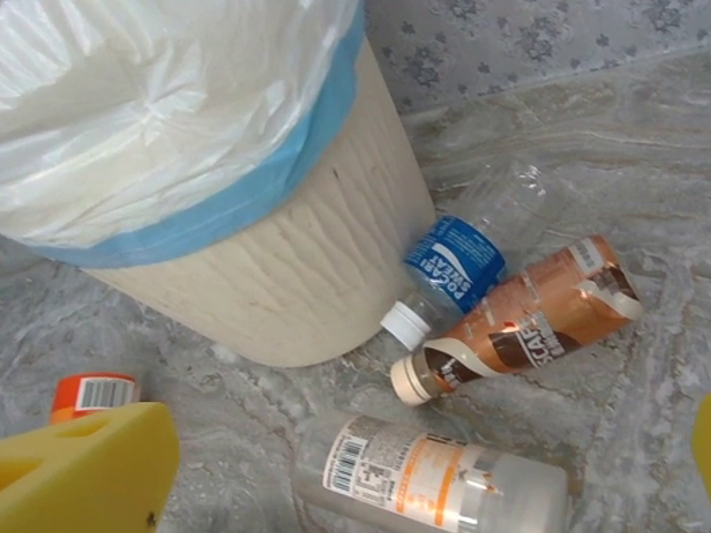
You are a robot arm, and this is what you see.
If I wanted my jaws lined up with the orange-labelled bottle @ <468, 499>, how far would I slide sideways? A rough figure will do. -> The off-center distance of the orange-labelled bottle @ <468, 499> from the gripper centerline is 0.02m to the right.
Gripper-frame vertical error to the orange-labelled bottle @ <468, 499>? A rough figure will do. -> The TCP, moving up or down in the gripper's own frame to center on the orange-labelled bottle @ <468, 499>, needs to go 0.17m down.
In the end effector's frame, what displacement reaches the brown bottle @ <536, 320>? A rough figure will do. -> In the end effector's own frame, reaching the brown bottle @ <536, 320> takes a move of 0.06m to the right, 0.11m down and 0.19m forward.
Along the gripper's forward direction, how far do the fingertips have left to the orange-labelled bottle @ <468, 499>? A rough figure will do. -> To be level with the orange-labelled bottle @ <468, 499>, the gripper must still advance 0.11m.
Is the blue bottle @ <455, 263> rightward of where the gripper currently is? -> yes
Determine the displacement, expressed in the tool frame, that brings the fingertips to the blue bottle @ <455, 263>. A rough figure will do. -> The fingertips will meet the blue bottle @ <455, 263> after a gripper-frame move of 0.02m to the right, 0.10m down and 0.24m forward.
